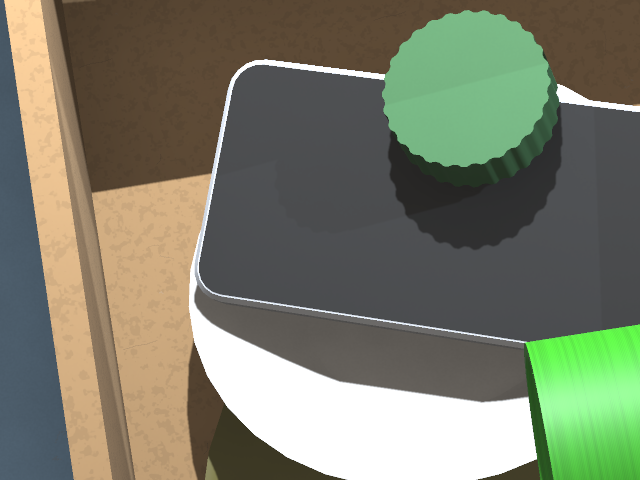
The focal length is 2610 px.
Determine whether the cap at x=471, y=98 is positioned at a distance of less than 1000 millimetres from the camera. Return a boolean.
True
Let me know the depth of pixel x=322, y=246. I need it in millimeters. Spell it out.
Seven hundred eighty-four millimetres.
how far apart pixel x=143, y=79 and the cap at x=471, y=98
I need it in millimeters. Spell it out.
One hundred forty-six millimetres.
